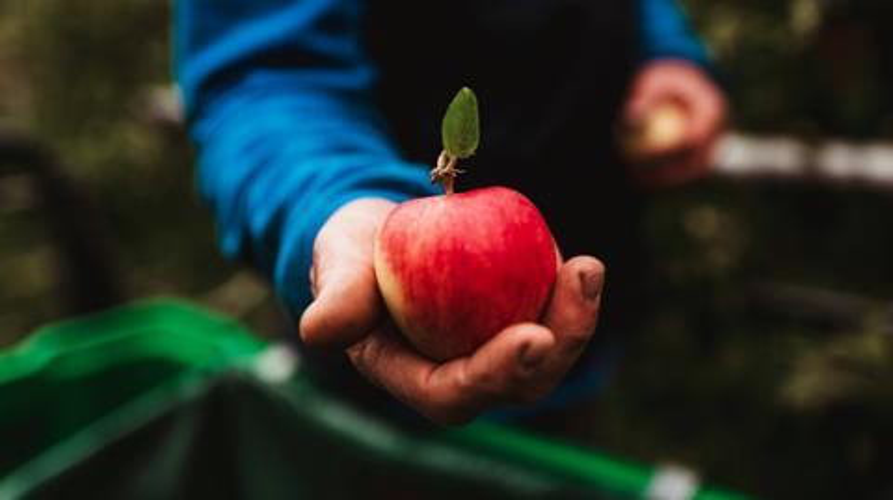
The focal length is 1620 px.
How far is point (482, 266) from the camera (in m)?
0.66
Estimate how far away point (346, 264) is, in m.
0.67
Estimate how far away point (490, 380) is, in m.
0.63
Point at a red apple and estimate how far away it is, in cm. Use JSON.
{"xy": [464, 268], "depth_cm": 65.9}
